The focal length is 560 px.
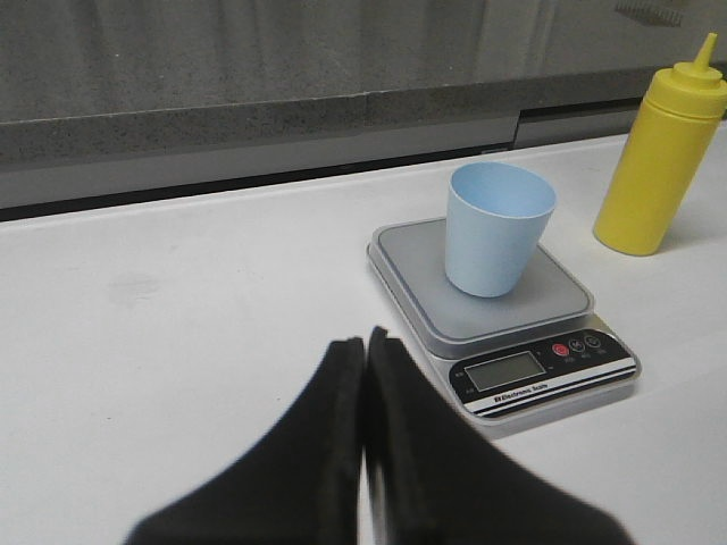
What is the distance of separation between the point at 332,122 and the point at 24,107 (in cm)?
27.8

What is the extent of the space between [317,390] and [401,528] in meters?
0.038

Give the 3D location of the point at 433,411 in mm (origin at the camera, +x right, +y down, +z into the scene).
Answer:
(11, 26, 88)

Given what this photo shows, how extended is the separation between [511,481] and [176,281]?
1.444 ft

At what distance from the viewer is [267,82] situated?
0.581 meters

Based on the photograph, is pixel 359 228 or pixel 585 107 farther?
pixel 585 107

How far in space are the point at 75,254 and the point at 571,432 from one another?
1.387 feet

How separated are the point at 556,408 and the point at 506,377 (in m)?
0.043

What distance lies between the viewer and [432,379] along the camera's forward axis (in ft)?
1.328

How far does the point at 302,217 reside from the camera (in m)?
0.559

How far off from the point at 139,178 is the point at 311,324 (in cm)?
24.8

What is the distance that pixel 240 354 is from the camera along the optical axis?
40.9 centimetres

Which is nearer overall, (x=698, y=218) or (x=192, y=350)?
(x=192, y=350)

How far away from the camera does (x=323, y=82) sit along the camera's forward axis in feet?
1.943

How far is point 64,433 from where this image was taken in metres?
0.350

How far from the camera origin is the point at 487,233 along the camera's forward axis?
0.378 metres

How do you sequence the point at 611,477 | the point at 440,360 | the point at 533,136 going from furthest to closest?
1. the point at 533,136
2. the point at 440,360
3. the point at 611,477

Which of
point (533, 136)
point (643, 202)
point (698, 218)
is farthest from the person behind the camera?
point (533, 136)

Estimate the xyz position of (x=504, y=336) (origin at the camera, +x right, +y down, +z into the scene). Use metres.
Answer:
(0.100, 0.064, 0.399)

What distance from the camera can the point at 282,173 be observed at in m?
0.612

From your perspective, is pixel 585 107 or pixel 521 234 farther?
pixel 585 107

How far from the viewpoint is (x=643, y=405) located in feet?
1.300

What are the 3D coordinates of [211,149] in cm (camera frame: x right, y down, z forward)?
(-15.3, -9.9, 56.2)
